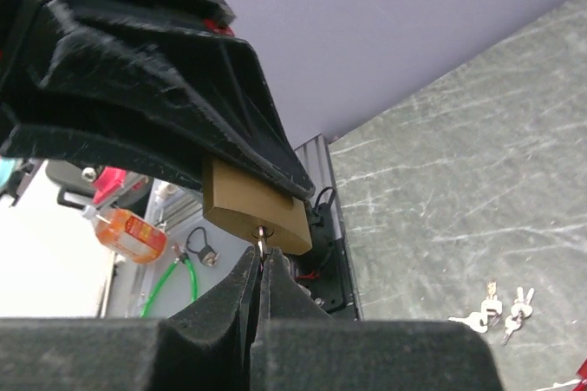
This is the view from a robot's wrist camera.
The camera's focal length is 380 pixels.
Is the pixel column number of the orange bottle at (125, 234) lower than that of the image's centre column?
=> Yes
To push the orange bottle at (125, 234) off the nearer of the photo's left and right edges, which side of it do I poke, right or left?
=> Right
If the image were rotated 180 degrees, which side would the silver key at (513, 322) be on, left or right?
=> Left
